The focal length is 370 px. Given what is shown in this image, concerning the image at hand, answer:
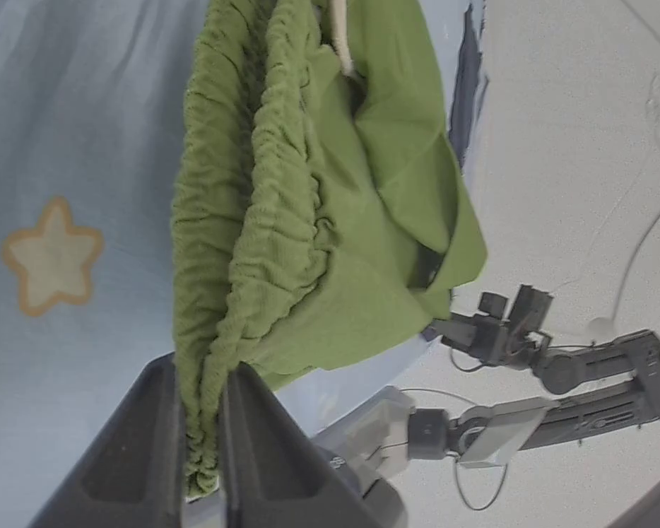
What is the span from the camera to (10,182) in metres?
0.073

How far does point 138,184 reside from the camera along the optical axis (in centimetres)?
11.4

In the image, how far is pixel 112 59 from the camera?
0.090m

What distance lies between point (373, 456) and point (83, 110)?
0.557 metres

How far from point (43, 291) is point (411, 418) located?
2.042 ft

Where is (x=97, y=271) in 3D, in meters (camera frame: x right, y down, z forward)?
(-0.077, 0.006, 0.109)

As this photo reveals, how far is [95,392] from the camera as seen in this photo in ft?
0.398

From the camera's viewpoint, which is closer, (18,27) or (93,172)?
(18,27)

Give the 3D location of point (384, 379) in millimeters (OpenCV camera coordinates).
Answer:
(87, 173, 581)

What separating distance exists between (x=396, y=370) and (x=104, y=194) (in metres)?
0.624

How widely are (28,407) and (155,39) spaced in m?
0.139

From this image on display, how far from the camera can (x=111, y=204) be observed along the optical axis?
4.22 inches

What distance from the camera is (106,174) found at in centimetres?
10.2

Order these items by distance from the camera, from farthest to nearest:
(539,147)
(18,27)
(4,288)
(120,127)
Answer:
(539,147) → (120,127) → (4,288) → (18,27)

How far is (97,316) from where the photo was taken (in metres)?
0.114

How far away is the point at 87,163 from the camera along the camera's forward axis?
0.094m

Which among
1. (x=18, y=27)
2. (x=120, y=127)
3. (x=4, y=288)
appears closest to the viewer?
(x=18, y=27)

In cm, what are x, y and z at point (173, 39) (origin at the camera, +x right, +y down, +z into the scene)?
(-5.4, -8.2, 10.9)

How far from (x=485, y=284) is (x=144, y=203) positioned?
1.037 metres

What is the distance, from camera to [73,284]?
4.01 inches

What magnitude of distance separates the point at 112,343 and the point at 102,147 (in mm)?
74

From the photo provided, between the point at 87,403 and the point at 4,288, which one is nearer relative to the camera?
the point at 4,288

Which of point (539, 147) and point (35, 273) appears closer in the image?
point (35, 273)
